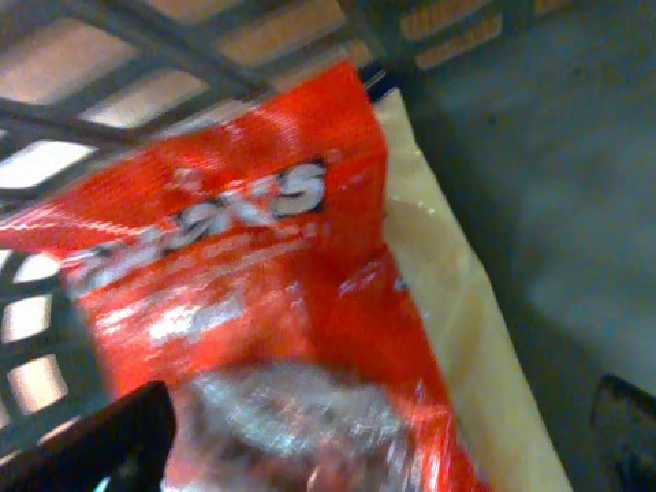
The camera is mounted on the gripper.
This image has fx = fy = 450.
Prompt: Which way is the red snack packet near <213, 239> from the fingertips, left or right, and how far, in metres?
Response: Lining my fingers up with the red snack packet near <213, 239> takes a sideways move of 0.056 metres to the left.

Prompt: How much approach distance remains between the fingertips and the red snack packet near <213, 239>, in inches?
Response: The along-axis distance from the fingertips to the red snack packet near <213, 239> works out to 2.4 inches.

